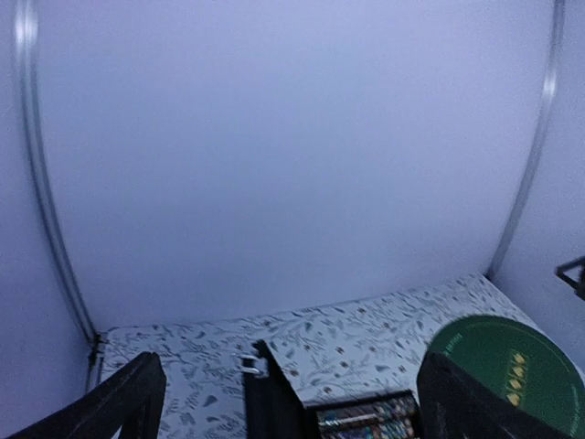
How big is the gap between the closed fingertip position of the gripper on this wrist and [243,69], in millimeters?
466

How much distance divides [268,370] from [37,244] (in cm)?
43.5

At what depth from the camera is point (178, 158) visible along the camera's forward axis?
0.491m

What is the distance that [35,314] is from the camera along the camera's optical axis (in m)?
0.373

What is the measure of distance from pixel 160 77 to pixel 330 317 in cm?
61.5

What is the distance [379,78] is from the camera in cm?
52.1

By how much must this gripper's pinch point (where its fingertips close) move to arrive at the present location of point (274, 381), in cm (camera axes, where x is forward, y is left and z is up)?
(25.8, 1.9, -15.6)

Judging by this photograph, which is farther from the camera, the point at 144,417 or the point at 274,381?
the point at 274,381

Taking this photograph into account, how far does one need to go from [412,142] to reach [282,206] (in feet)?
0.990

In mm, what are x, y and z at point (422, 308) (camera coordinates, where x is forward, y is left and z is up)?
(747, -351, -245)

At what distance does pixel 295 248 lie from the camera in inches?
25.28

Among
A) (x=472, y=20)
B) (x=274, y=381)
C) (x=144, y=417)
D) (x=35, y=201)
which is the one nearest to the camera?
(x=144, y=417)

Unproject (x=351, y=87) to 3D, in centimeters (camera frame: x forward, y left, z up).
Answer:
(51.7, -11.0, 22.9)

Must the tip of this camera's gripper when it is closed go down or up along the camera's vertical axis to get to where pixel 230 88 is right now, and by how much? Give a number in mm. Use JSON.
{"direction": "up", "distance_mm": 255}

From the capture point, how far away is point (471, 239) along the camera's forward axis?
0.812 meters

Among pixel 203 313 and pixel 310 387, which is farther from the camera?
pixel 203 313

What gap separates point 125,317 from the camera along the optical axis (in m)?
0.602

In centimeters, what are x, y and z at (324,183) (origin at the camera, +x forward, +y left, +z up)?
(59.2, -6.7, 6.2)

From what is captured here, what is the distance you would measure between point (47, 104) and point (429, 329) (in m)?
0.917

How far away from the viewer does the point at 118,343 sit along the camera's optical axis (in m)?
0.563

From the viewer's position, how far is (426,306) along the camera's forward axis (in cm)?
75.6

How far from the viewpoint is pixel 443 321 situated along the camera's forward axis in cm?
70.5

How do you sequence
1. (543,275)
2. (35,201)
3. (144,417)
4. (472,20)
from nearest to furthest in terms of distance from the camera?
(144,417) < (35,201) < (472,20) < (543,275)

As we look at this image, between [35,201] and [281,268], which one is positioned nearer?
[35,201]

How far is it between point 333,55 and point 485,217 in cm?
64.9

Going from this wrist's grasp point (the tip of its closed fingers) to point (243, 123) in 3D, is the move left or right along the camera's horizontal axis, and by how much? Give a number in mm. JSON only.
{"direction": "left", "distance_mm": 76}

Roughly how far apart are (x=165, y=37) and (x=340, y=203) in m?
0.444
